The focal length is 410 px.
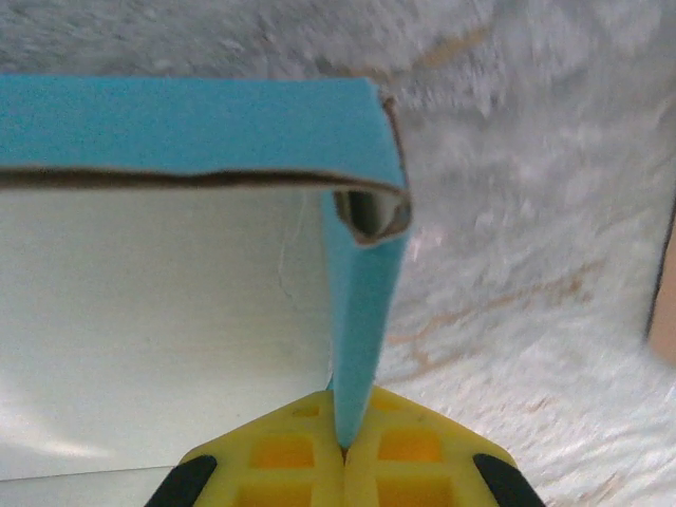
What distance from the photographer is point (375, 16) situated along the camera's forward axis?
3.41 inches

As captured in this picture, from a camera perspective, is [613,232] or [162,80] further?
[613,232]

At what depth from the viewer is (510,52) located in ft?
0.306

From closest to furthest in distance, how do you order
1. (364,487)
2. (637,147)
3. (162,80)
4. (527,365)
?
(364,487) → (162,80) → (637,147) → (527,365)

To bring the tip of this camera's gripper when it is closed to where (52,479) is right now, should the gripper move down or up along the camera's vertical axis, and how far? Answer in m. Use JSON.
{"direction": "down", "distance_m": 0.039}

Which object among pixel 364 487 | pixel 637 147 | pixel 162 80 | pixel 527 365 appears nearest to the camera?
pixel 364 487

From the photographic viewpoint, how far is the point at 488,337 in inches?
5.10

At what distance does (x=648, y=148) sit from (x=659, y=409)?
4.23 inches

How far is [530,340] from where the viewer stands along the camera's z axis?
132 mm

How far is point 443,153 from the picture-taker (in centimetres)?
10.2

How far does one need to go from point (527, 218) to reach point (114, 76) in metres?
0.106

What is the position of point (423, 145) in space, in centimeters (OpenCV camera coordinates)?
(2.0, -2.6, 10.0)

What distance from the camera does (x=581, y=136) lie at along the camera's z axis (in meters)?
0.104

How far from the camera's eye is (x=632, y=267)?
4.90 inches

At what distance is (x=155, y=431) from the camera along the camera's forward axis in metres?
0.126

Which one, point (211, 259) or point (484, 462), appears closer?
point (484, 462)

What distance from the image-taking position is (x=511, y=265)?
119mm

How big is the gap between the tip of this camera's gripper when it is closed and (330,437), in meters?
0.024

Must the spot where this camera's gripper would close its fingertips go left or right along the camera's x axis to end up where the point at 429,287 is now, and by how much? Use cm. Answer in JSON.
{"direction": "right", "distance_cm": 2.5}

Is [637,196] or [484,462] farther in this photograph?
[637,196]

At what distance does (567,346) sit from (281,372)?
0.308 feet

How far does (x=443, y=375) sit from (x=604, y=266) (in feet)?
0.195

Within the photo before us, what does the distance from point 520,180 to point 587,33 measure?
0.035 m

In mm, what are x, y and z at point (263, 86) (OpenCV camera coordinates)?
(-16, -36, 87)

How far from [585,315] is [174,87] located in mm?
133

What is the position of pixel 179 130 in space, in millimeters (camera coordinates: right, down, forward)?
(-28, -22, 73)

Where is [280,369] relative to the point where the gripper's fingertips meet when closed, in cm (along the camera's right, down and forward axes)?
(-1.8, -0.3, 2.4)
